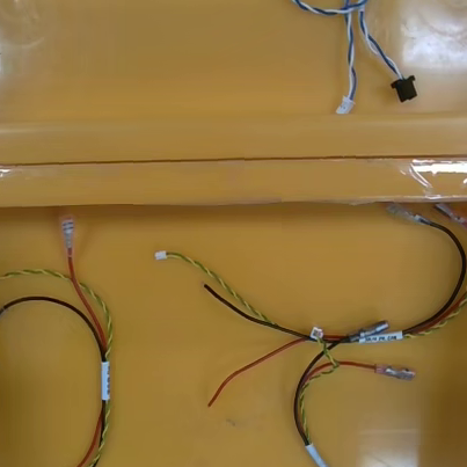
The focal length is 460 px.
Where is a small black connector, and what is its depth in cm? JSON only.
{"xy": [406, 89], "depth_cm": 21.2}
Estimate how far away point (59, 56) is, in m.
0.218
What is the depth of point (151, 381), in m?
0.262
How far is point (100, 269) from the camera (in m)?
0.245
